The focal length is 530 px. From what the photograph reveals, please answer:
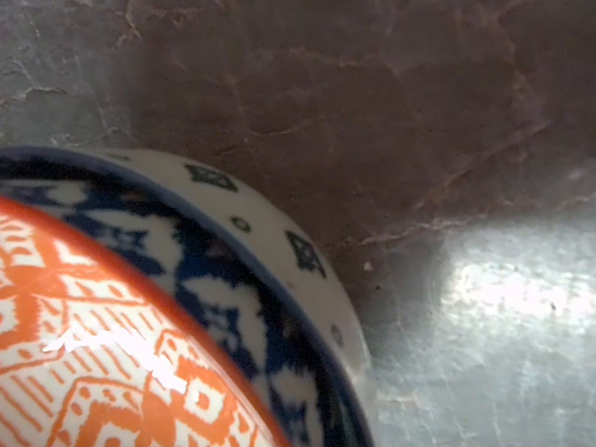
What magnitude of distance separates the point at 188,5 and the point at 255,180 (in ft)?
0.146

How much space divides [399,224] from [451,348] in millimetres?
36

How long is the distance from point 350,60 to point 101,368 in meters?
0.100

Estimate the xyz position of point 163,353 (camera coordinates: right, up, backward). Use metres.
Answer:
(-0.035, -0.032, -0.143)

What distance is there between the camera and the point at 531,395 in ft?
0.455

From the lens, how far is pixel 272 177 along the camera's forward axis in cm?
14.5

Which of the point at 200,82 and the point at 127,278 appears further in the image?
the point at 200,82

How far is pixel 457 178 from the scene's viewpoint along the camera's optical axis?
0.412 feet

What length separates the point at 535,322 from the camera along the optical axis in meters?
0.131

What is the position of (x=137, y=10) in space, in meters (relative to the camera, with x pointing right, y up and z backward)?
(-0.042, 0.052, -0.143)

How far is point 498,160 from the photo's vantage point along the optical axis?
4.74 inches

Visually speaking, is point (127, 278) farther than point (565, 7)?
No

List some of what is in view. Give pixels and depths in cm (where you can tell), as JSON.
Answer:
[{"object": "orange geometric bowl", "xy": [70, 415], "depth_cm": 14.8}, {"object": "blue-and-white patterned bowl", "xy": [240, 244]}]

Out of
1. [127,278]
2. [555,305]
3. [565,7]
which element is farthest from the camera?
[555,305]

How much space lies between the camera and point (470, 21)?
0.112m

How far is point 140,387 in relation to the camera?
14.8 cm

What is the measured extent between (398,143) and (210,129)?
0.052m

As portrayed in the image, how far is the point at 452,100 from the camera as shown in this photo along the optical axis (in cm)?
12.0
